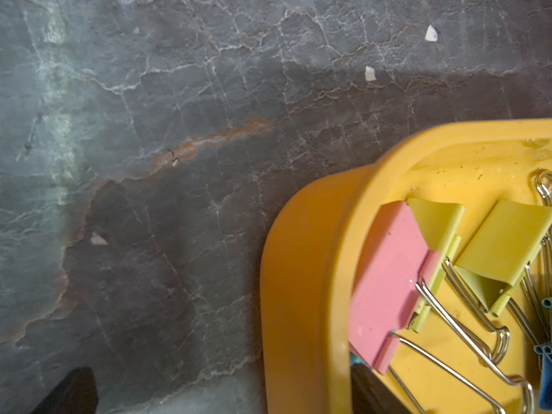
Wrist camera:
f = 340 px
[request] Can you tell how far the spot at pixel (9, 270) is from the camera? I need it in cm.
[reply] 10 cm, roughly.
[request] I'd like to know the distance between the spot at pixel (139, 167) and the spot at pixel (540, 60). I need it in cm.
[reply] Roughly 26 cm.
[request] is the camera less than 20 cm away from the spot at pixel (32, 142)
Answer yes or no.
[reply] Yes
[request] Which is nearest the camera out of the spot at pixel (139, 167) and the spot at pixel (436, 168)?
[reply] The spot at pixel (139, 167), by the look of it.
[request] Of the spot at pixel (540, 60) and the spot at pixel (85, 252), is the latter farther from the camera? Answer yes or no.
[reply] No
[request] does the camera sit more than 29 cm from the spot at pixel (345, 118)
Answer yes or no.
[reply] No
